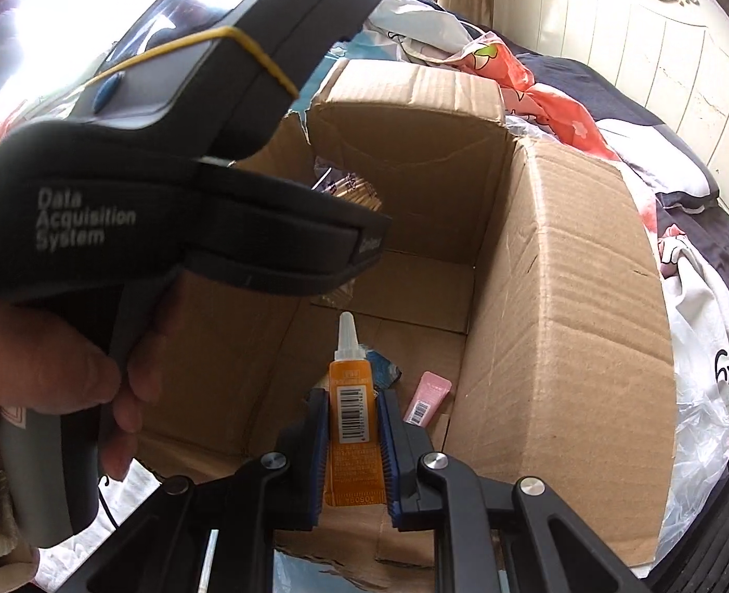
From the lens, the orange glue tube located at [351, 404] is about 4 inches away.
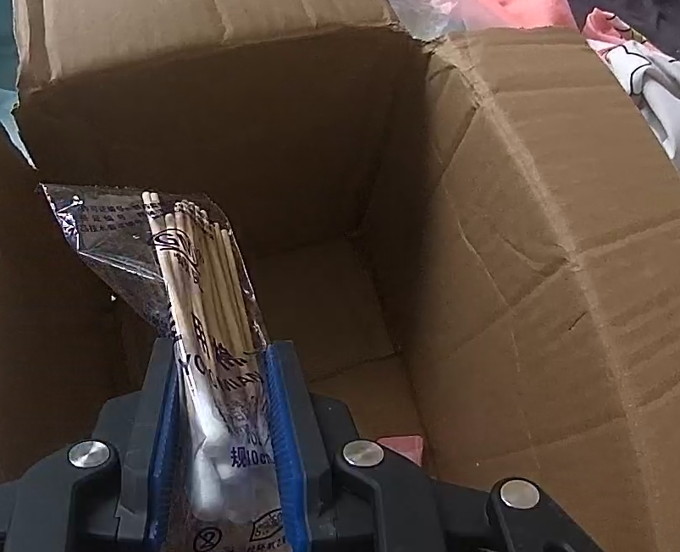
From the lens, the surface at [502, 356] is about 8 inches away.
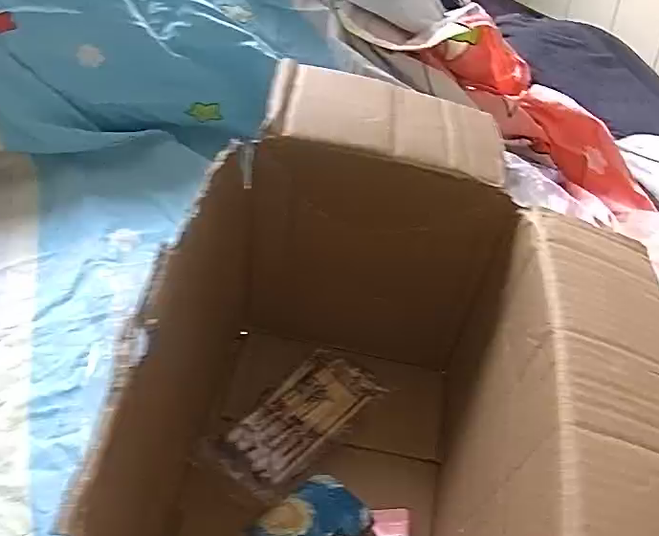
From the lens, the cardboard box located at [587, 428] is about 8 inches away.
